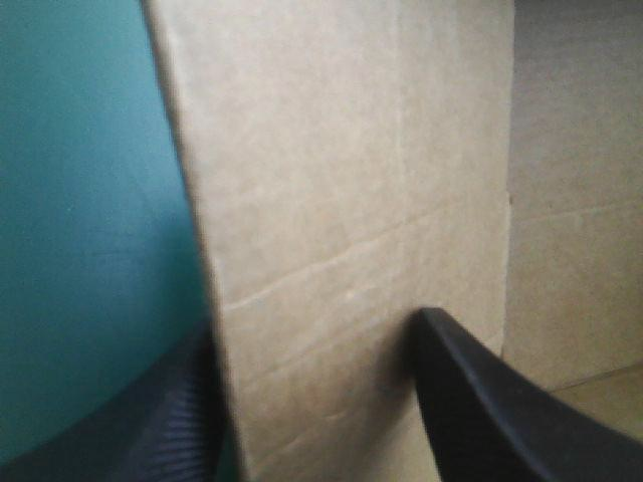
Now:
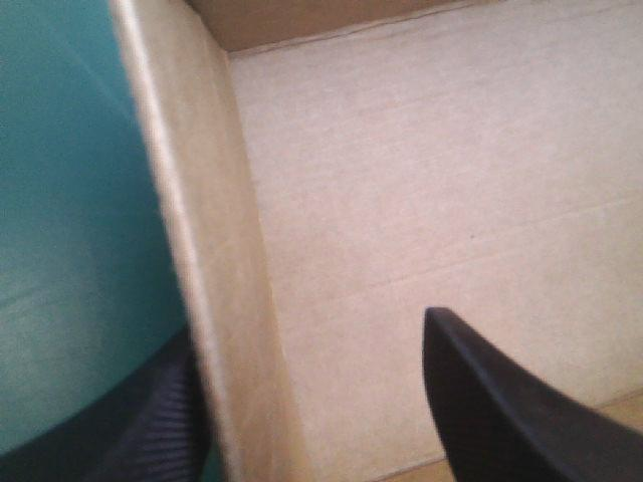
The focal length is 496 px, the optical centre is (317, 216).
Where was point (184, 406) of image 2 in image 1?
on the gripper
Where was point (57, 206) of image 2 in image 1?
[56, 224]
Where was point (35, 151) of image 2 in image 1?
[51, 186]
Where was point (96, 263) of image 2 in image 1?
[73, 267]
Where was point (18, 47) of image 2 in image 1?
[58, 124]
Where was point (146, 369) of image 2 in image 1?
on the gripper
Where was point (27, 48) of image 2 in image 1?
[64, 125]
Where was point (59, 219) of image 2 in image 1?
[55, 233]
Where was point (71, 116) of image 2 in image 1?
[82, 169]
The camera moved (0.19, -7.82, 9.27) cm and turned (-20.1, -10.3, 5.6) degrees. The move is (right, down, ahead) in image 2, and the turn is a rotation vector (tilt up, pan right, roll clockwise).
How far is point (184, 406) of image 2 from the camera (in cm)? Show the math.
Same point in image 1: it moves with the camera, so can't triangulate
Depth ≈ 9.0 cm
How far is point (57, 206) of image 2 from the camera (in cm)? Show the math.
Same point in image 1: (56, 224)
Lens distortion: small
With the camera's turn undone = (56, 224) rotated by (20.1, 10.3, -5.6) degrees = (146, 71)
Shift in y = 71 − 206 = -135 px
Pixels from centre = 71 − 216 = -145 px
Depth = (focal length × move down − pixels from centre × move ahead) / shift = (496 × (-7.82) − (-145) × 9.27) / (-135) = (-3878.72 − (-1344.15)) / (-135) = -2534.57 / (-135) = 18.8 cm
